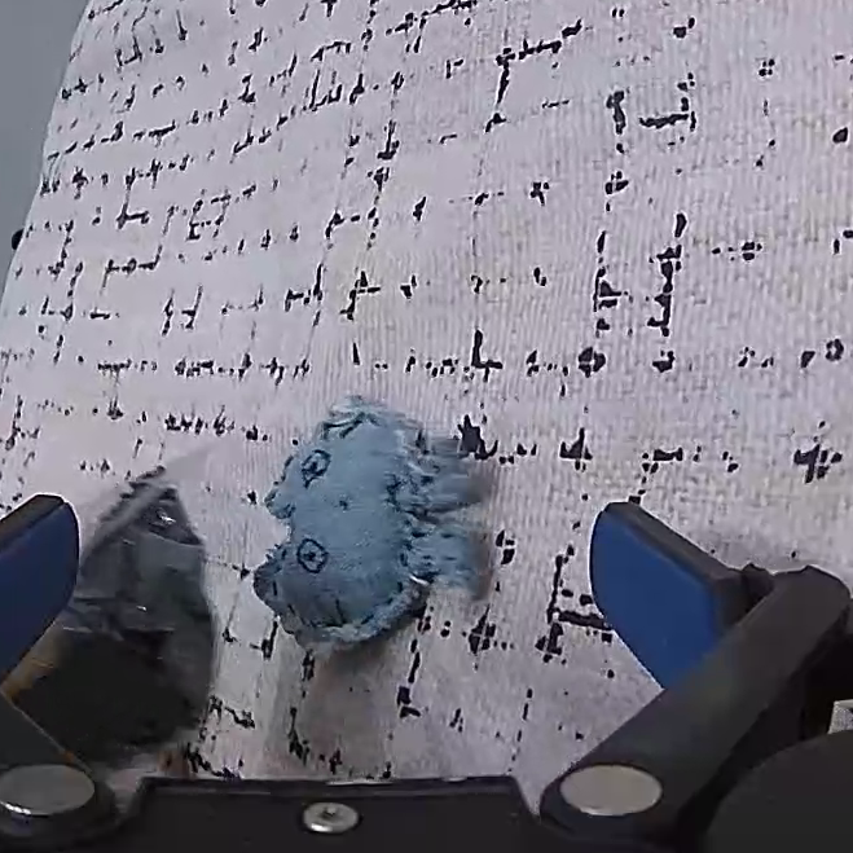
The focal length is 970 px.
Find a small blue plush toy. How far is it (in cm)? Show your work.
Pixel: (368, 540)
Edge pixels: (323, 654), (431, 432)
Apparent size = √((431 − 323)² + (654 − 432)²) = 247 px
True size ≈ 6.2 cm
Depth = focal length × true size / apparent size = 970 × 6.2 / 247 = 24.3 cm
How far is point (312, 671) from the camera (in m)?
0.248
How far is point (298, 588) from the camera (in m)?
0.232
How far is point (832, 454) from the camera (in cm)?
15.2
